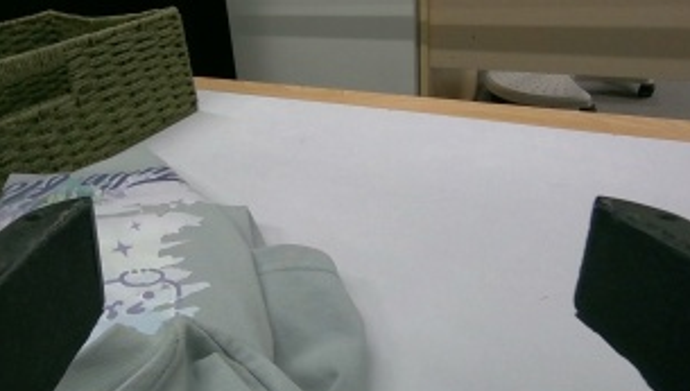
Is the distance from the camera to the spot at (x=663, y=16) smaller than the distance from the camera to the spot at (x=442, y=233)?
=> no
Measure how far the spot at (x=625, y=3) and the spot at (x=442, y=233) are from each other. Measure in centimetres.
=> 124.5 centimetres
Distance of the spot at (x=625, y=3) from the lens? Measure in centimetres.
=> 127.4 centimetres
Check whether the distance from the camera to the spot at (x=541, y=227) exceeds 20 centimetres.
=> yes
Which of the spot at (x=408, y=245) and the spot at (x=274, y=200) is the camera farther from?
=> the spot at (x=274, y=200)
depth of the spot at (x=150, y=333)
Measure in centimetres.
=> 19.8 centimetres
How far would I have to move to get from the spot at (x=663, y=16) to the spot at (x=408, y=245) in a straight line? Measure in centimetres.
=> 127.1 centimetres
